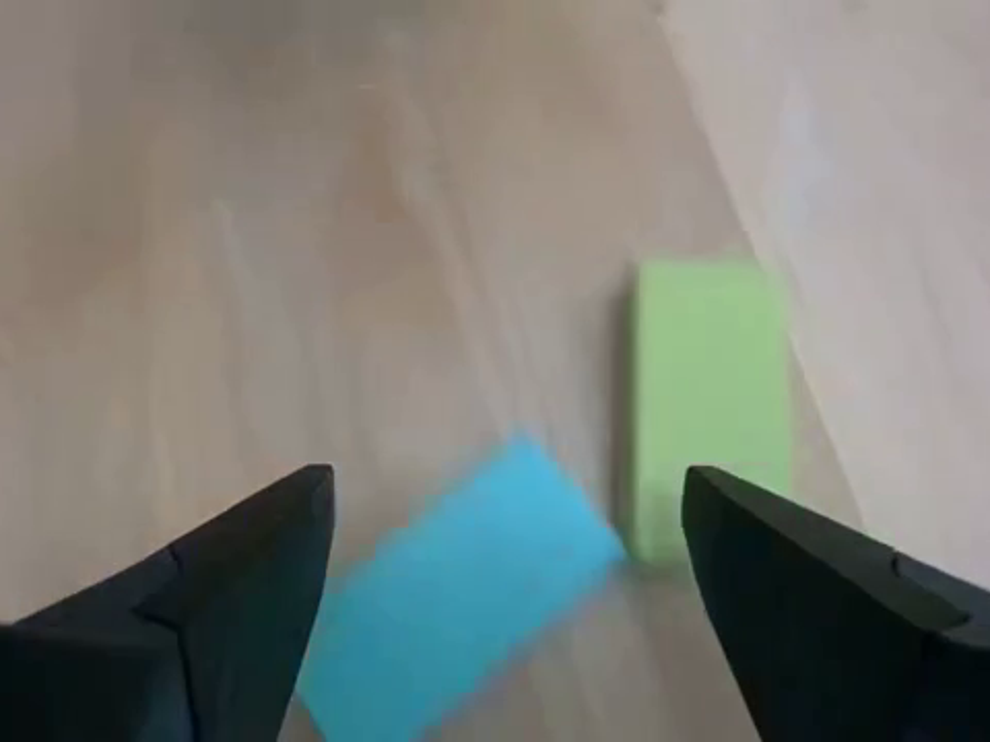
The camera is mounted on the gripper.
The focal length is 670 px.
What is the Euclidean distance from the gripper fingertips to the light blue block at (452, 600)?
The light blue block at (452, 600) is 2.5 centimetres away.
